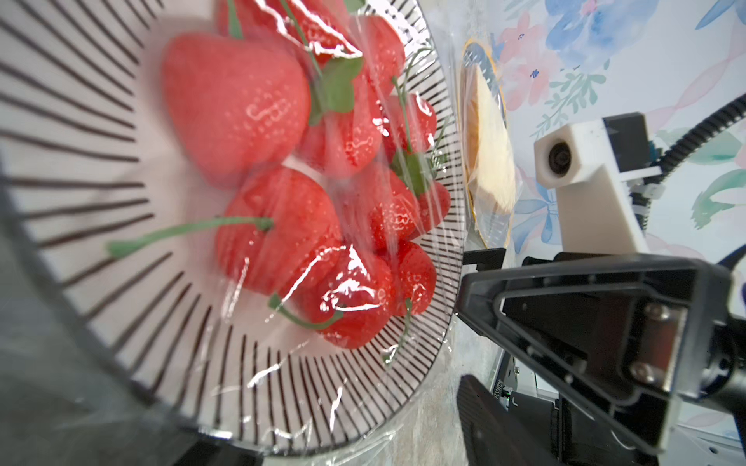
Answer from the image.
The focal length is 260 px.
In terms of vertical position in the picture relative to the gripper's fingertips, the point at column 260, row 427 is further down.
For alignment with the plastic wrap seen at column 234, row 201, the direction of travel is left.
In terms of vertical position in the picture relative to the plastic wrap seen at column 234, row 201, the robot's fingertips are further down.
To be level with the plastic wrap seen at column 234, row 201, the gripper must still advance 1.0 cm.
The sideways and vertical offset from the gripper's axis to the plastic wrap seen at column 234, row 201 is 3.9 cm left and 6.2 cm up.
